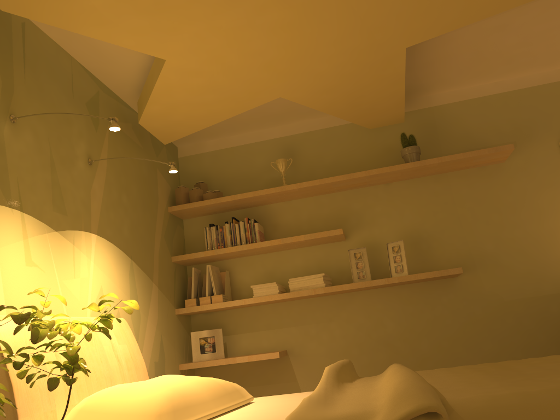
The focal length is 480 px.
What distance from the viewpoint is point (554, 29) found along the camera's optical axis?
10.5 ft

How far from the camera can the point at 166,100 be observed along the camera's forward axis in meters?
2.97

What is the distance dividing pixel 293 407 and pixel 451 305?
193 centimetres

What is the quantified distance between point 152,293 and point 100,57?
5.11 ft

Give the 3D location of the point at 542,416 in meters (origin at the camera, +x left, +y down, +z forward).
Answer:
(-0.72, 0.57, 1.34)

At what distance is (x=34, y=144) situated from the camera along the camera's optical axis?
92.8 inches

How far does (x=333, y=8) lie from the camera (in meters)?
2.33

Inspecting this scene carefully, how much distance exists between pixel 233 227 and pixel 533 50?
2527 mm

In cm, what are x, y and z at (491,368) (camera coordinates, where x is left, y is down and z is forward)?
(-92, 69, 211)

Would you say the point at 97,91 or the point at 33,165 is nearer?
the point at 33,165

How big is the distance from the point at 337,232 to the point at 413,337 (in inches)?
37.1

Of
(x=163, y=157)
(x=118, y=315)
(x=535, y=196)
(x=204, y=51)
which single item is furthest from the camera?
(x=163, y=157)

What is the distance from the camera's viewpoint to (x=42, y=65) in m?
2.53

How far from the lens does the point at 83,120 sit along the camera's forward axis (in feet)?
9.31

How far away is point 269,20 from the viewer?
2351mm

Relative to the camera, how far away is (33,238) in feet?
7.32

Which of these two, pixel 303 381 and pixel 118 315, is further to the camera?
pixel 303 381

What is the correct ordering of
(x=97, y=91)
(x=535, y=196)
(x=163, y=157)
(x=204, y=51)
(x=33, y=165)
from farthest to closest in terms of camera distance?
1. (x=163, y=157)
2. (x=535, y=196)
3. (x=97, y=91)
4. (x=204, y=51)
5. (x=33, y=165)

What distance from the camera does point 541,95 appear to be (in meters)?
3.74

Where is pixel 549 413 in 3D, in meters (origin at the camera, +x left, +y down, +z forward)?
(-0.74, 0.56, 1.34)

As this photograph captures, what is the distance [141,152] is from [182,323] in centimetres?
133

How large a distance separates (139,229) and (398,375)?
214 cm
